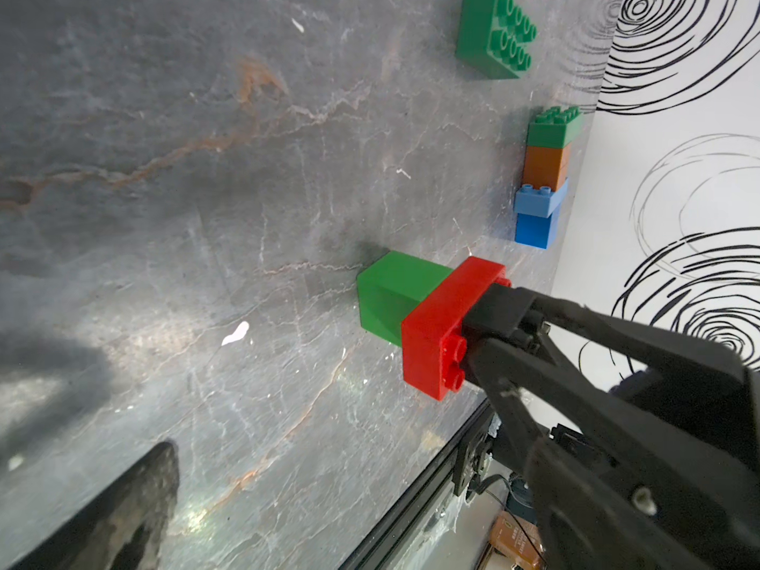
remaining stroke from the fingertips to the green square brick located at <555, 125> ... 10.8in
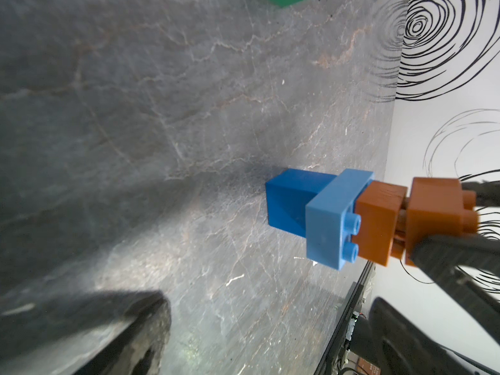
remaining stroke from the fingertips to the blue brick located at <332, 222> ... 0.8in
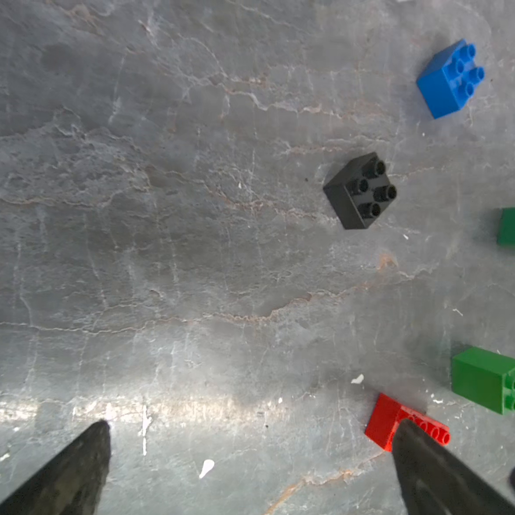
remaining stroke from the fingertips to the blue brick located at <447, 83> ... 6.6in
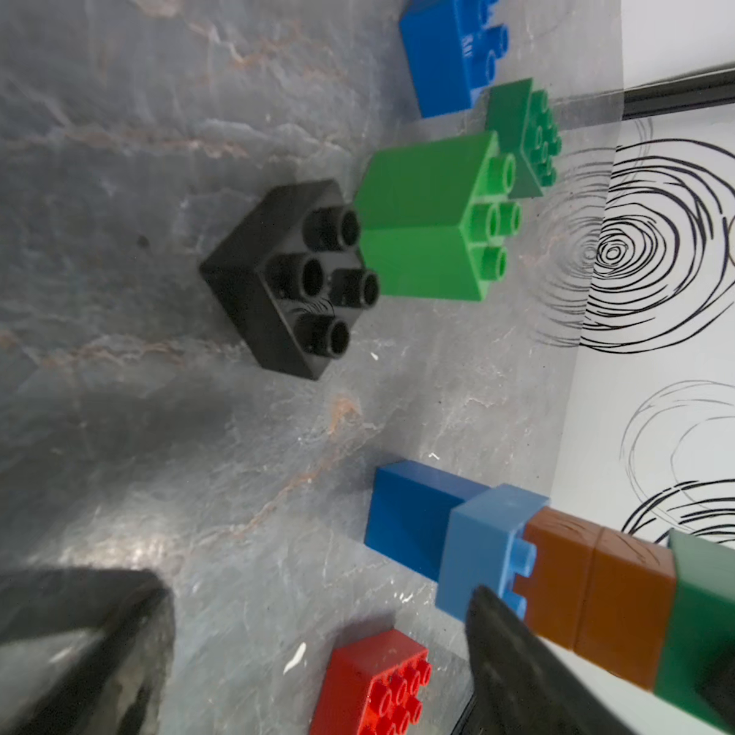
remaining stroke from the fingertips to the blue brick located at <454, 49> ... 4.0in
